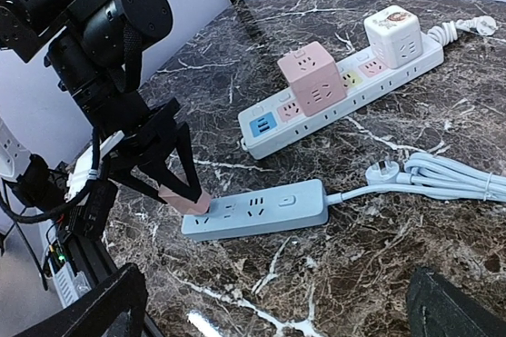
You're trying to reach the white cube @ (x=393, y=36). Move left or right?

right

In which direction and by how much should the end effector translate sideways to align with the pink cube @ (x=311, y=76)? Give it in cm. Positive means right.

3.8

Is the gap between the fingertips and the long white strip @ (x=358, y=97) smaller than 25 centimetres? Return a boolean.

False

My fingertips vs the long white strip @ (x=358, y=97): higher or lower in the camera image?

Lower

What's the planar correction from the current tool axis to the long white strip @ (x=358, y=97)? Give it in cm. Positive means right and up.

(10.3, -4.4)

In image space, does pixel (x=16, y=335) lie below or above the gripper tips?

Below

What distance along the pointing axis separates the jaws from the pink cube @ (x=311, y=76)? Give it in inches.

11.0

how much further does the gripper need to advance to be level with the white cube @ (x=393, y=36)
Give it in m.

0.296

